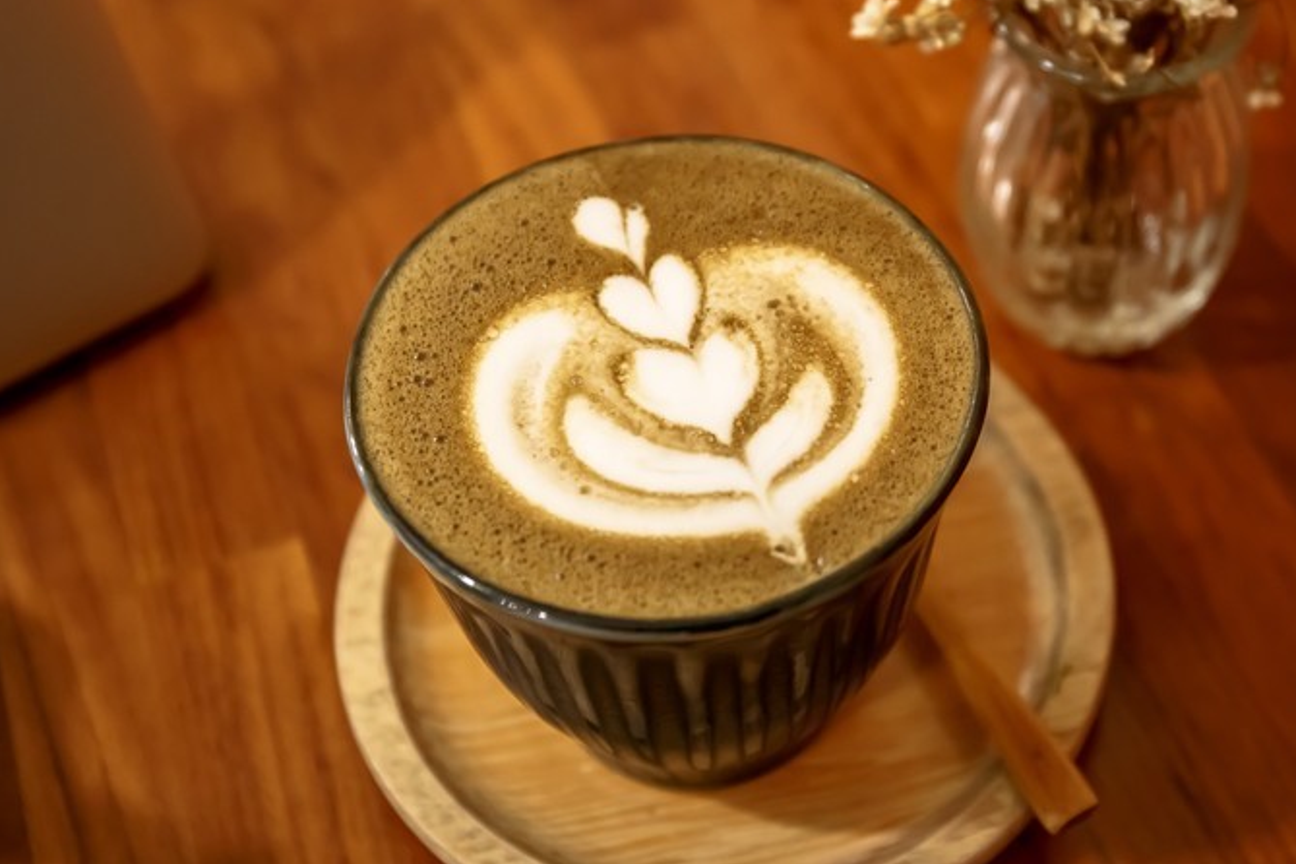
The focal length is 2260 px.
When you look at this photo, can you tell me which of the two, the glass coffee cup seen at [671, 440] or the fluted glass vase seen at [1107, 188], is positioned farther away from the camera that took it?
The fluted glass vase

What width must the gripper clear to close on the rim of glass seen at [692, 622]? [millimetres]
Roughly 91 millimeters

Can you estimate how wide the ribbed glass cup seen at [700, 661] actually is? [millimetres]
Roughly 97 millimeters

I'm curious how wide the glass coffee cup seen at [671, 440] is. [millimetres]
Roughly 97 millimeters

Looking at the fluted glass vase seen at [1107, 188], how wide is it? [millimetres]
Roughly 56 millimeters

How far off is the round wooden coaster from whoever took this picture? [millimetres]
Roughly 381 millimeters

